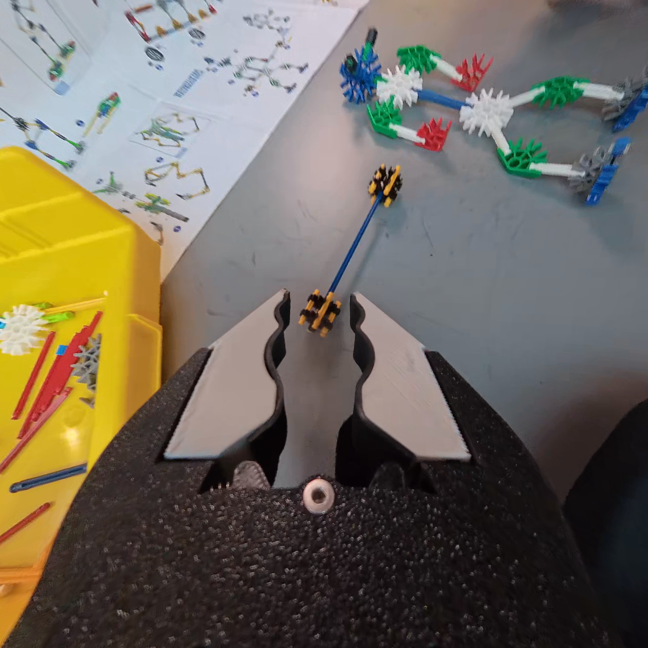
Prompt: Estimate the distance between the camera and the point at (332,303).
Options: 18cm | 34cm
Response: 18cm

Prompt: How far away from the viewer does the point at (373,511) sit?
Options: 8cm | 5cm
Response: 5cm

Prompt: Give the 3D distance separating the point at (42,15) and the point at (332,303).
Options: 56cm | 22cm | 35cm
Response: 35cm

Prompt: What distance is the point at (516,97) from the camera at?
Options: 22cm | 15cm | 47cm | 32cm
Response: 22cm

